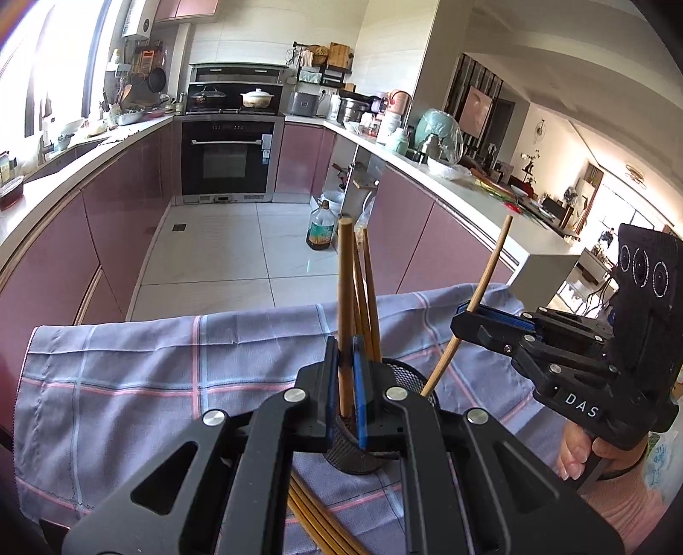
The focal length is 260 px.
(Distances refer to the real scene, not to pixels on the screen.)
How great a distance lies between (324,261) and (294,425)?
5.529 ft

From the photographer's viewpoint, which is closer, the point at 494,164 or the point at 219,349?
the point at 219,349

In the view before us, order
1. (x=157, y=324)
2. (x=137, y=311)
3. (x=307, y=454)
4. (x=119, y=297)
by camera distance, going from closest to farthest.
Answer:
1. (x=307, y=454)
2. (x=157, y=324)
3. (x=119, y=297)
4. (x=137, y=311)

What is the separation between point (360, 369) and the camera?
96 millimetres

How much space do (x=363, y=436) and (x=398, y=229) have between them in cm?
113.6

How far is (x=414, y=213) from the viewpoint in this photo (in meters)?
1.036

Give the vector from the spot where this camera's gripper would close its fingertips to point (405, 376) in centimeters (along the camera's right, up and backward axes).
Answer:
(5.5, -5.4, -8.7)

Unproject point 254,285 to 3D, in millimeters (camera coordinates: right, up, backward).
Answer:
(-495, -54, -1415)

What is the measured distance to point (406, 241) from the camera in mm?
1101

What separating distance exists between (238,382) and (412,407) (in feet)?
0.787

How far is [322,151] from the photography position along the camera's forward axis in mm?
2010

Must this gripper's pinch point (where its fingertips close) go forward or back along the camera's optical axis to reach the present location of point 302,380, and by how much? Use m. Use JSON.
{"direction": "back", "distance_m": 0.037}

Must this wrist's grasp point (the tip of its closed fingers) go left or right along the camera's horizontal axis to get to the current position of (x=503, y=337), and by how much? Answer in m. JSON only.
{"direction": "right", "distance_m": 0.091}

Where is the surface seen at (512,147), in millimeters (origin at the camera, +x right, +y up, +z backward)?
(2905, 2211, -3432)

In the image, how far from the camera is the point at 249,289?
1387 millimetres

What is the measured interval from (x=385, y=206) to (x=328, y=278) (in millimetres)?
594

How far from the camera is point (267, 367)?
11.13 inches

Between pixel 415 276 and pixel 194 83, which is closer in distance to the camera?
pixel 415 276

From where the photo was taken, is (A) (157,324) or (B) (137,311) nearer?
(A) (157,324)

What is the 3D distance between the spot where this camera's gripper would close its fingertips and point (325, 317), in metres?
0.236

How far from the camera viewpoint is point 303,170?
214.2 centimetres

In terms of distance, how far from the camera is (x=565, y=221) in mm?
1649

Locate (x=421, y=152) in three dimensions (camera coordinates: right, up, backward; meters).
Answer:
(0.392, 0.614, -1.165)

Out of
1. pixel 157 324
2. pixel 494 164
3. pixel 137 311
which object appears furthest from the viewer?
pixel 494 164

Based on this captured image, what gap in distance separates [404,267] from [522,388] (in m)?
0.839

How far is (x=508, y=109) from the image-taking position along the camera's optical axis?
297.2cm

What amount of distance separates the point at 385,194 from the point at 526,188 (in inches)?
86.55
